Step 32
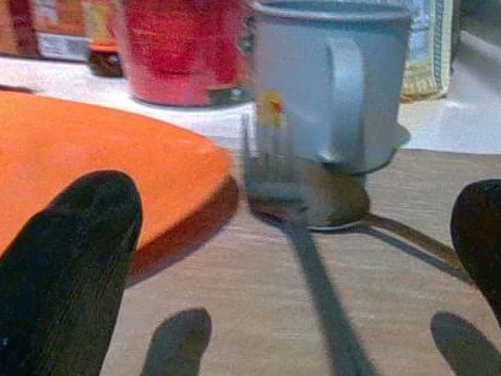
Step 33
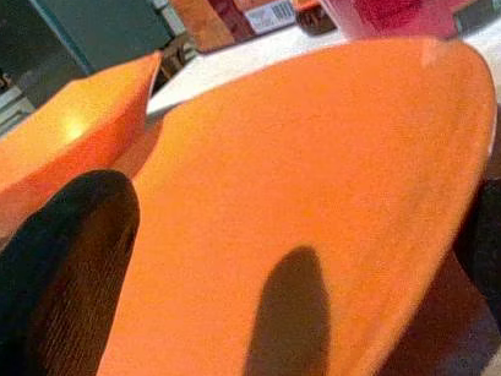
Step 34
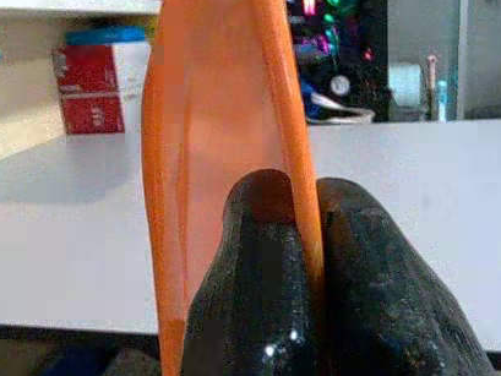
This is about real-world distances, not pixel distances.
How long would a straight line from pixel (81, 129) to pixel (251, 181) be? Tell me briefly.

Close to 110.4 cm.

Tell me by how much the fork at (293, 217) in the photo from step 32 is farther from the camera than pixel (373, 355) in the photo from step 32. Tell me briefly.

6.1 cm.

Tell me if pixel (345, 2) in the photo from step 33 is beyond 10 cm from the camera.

Yes.

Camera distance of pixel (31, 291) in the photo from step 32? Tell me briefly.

Approximately 6.2 cm.

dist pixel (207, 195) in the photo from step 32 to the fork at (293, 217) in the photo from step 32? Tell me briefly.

roughly 3.6 cm

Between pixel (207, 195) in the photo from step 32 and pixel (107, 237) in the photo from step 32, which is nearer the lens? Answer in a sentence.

It's pixel (107, 237) in the photo from step 32.

